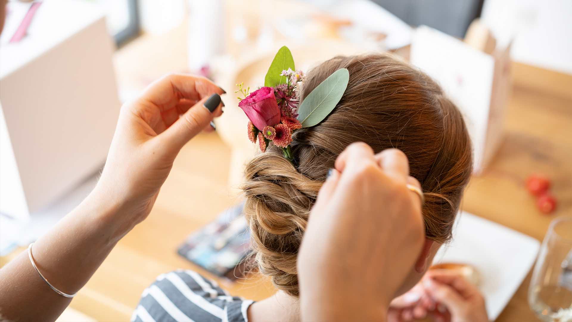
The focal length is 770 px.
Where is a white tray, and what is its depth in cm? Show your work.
Location: (492, 257)
Edge pixels: (457, 219), (518, 286)
Size in pixels = sqrt((518 - 457)**2 + (286 - 219)**2) = 91 px
Real size ~ 11.2 cm
Depth = focal length * real size / size in pixels = 770 * 11.2 / 91 = 94.8 cm
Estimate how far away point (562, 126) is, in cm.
116.3
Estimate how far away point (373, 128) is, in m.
0.705
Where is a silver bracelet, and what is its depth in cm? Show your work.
Location: (44, 278)
Edge pixels: (28, 246), (65, 297)
Size in pixels = sqrt((65 - 28)**2 + (297 - 246)**2) = 63 px
Real size ~ 6.0 cm
Depth = focal length * real size / size in pixels = 770 * 6.0 / 63 = 73.3 cm
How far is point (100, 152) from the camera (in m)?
1.039
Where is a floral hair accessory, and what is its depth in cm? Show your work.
Location: (285, 103)
Edge pixels: (248, 127), (346, 69)
Size in pixels = sqrt((346 - 248)**2 + (127 - 69)**2) = 114 px
Real size ~ 10.5 cm
Depth = focal length * real size / size in pixels = 770 * 10.5 / 114 = 70.9 cm
